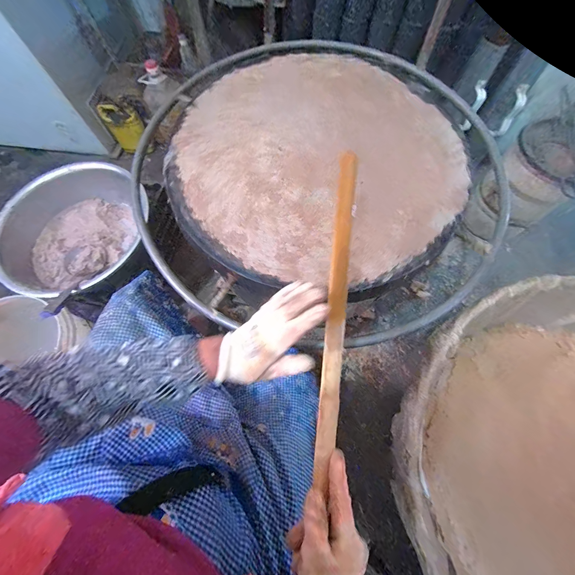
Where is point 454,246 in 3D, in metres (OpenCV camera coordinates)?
(0.685, -0.167, 1.113)

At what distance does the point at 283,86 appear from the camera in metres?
0.639

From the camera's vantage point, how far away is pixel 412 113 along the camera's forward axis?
2.022 ft

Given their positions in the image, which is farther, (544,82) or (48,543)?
(544,82)

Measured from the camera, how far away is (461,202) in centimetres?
54.4

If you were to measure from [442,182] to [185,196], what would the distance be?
52.0cm

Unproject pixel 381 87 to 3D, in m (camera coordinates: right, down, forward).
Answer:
(0.225, -0.476, 0.646)

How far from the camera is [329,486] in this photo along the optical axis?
0.303m

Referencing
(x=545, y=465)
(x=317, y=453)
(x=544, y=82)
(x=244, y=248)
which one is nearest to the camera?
(x=317, y=453)

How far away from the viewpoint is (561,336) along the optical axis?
667 mm

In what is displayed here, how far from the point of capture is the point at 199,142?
0.583 m

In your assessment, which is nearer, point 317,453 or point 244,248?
point 317,453

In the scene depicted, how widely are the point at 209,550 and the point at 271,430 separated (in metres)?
0.188

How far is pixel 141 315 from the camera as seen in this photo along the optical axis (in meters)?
0.523

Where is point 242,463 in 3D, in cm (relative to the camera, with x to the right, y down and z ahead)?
(-7.0, 27.3, 42.3)

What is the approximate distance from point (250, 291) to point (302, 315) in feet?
0.676

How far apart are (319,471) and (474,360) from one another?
0.535m

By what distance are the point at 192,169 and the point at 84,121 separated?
3.586 ft

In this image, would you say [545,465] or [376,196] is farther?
[545,465]

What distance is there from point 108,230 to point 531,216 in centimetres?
143.0

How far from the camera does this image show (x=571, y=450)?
0.630 metres

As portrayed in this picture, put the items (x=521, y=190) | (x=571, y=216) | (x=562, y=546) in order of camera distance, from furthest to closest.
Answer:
(x=571, y=216)
(x=521, y=190)
(x=562, y=546)

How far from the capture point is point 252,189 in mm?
543
